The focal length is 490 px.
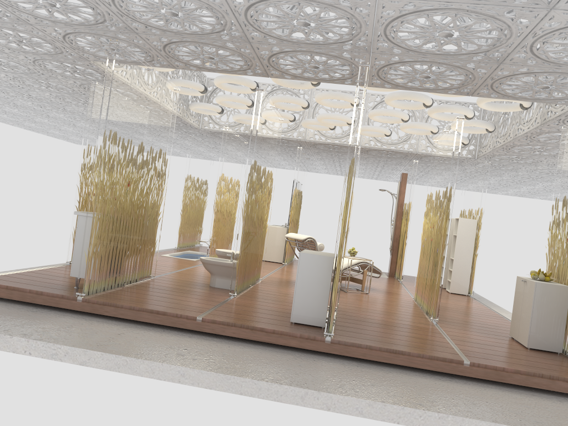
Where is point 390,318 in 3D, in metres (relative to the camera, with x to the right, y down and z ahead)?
(1.30, 1.29, 6.04)

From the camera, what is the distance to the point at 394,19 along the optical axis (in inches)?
159

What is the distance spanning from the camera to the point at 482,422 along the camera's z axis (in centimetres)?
345

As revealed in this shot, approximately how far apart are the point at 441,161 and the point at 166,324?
4.36 metres

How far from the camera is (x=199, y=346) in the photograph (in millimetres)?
4339

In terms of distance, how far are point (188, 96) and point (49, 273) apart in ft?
18.1

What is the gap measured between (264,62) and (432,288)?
3514 millimetres

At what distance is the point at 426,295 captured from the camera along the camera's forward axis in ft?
22.0

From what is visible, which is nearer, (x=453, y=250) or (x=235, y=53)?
(x=235, y=53)

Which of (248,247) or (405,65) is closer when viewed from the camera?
(405,65)

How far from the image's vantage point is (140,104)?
560 centimetres

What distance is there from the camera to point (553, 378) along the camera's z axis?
4302 mm

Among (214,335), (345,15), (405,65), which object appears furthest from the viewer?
(405,65)

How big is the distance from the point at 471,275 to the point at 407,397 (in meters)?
6.29

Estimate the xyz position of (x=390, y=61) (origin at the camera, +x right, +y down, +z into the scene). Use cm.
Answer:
(110, -157, 509)

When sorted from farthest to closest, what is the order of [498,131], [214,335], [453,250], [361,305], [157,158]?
[453,250]
[498,131]
[361,305]
[157,158]
[214,335]

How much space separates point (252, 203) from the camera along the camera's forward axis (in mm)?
6322

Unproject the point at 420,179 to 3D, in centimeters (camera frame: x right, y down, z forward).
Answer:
(438, -108, 1584)

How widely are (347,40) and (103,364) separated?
354 cm

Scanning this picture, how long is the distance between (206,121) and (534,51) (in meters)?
8.17

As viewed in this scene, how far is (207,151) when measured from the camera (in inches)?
486

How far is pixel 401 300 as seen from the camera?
7706 mm

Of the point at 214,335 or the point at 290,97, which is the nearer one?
the point at 214,335
